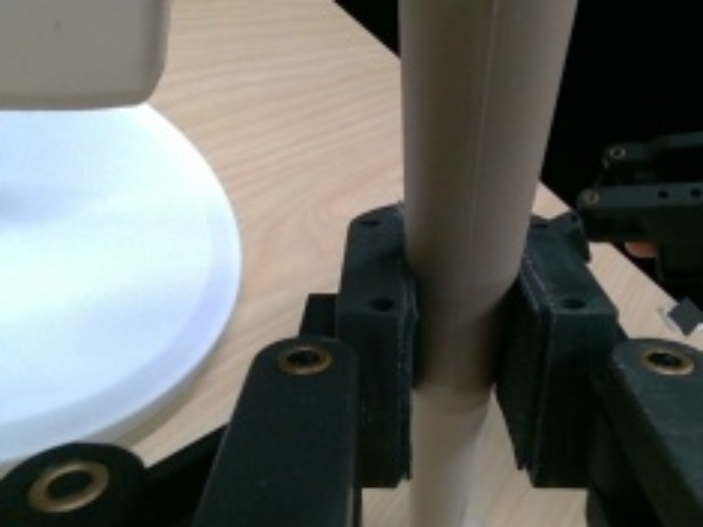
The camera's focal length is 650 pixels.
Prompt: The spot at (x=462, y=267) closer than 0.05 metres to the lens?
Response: Nope.

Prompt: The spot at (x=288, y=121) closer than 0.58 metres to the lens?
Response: Yep.

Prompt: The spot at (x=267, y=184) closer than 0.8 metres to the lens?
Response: Yep.

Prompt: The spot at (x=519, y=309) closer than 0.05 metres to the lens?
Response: Nope.

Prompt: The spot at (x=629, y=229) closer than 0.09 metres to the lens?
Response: Nope.

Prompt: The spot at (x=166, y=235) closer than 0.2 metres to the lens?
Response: Nope.

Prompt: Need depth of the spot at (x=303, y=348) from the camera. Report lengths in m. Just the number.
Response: 0.078

